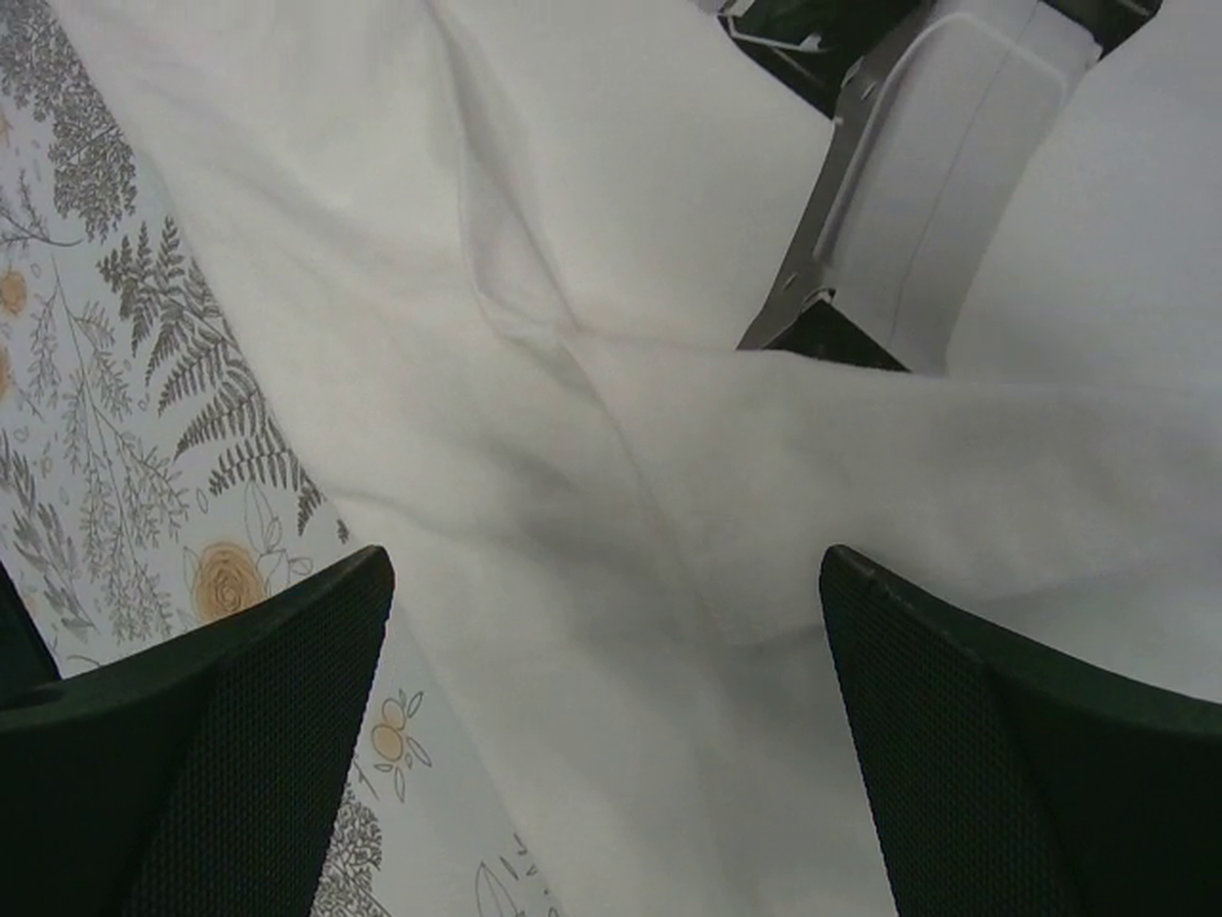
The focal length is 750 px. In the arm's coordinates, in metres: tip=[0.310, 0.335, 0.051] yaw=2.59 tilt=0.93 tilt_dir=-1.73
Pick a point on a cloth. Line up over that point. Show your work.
Cloth: pixel (604, 495)
Spot straight below the gripper: (669, 542)
Error right in the picture: about -0.017 m
Error up in the picture: about 0.011 m
Picture right, in the arm's axes = (cos(yaw), sin(yaw)) = (cos(2.59), sin(2.59)) = (-0.852, 0.524)
Picture up, in the arm's axes = (-sin(yaw), cos(yaw)) = (-0.524, -0.852)
Move = error right * picture right + error up * picture up = -0.017 * (-0.852, 0.524) + 0.011 * (-0.524, -0.852) = (0.009, -0.018) m
Target = tip + move = (0.310, 0.335) + (0.009, -0.018) = (0.319, 0.317) m
Distance to move = sqrt(0.009^2 + (-0.018)^2) = 0.02012 m
Lined up before the move (within 0.02 m)? 0.02012 >= 0.02, so no
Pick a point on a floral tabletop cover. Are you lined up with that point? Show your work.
Floral tabletop cover: pixel (159, 501)
Spot straight below the gripper: (669, 542)
Error right in the picture: about -0.203 m
Error up in the picture: about 0.001 m
Picture right, in the arm's axes = (cos(yaw), sin(yaw)) = (cos(2.59), sin(2.59)) = (-0.852, 0.524)
Picture up, in the arm's axes = (-sin(yaw), cos(yaw)) = (-0.524, -0.852)
Move = error right * picture right + error up * picture up = -0.203 * (-0.852, 0.524) + 0.001 * (-0.524, -0.852) = (0.172, -0.107) m
Target = tip + move = (0.310, 0.335) + (0.172, -0.107) = (0.482, 0.228) m
Distance to move = sqrt(0.172^2 + (-0.107)^2) = 0.203 m
Lined up (within 0.02 m)? 0.203 >= 0.02, so no
